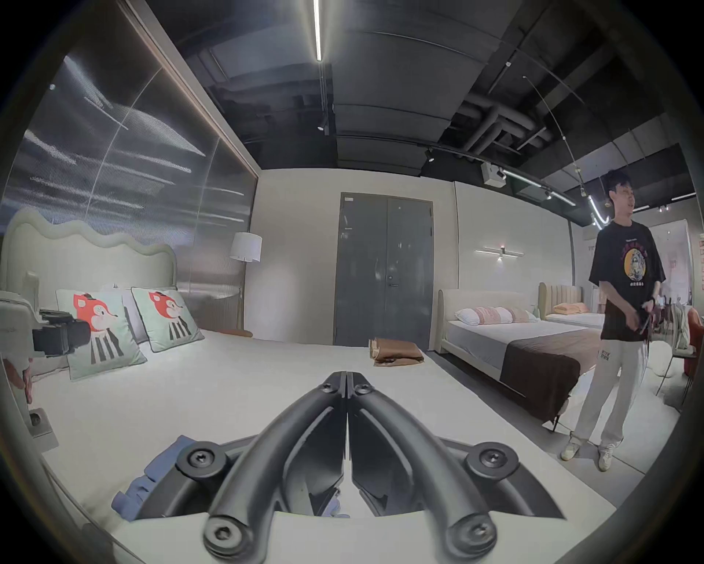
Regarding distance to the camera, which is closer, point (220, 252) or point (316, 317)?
point (220, 252)

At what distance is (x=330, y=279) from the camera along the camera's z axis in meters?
2.936

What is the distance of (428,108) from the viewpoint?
1589 mm

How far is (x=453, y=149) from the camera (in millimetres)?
2205

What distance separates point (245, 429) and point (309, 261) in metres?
2.635

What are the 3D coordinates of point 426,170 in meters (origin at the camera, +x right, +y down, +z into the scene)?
(1.270, -1.915, 3.081)

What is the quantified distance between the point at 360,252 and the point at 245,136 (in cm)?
316.4

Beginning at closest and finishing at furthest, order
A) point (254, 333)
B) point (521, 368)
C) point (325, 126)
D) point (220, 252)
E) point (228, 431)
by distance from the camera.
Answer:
1. point (228, 431)
2. point (521, 368)
3. point (325, 126)
4. point (220, 252)
5. point (254, 333)

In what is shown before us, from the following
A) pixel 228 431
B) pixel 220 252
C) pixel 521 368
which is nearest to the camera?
pixel 228 431

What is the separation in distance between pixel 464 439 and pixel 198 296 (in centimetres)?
237.8

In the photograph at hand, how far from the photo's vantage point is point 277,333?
2875 millimetres

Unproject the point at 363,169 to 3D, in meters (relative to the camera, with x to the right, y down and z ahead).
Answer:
(0.188, -1.792, 2.993)

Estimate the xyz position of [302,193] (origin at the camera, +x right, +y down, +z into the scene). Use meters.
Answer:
(-0.757, -1.371, 2.960)

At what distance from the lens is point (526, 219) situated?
119.76 inches

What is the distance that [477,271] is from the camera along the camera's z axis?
3005mm

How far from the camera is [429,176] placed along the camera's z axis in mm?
3078

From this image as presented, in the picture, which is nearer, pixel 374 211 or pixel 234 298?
pixel 234 298

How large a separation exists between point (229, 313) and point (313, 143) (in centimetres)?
295.6

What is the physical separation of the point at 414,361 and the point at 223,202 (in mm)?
2606

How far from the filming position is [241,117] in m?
2.525

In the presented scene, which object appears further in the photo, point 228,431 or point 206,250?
point 206,250

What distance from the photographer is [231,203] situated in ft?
7.631

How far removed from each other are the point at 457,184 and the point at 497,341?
2.711 meters
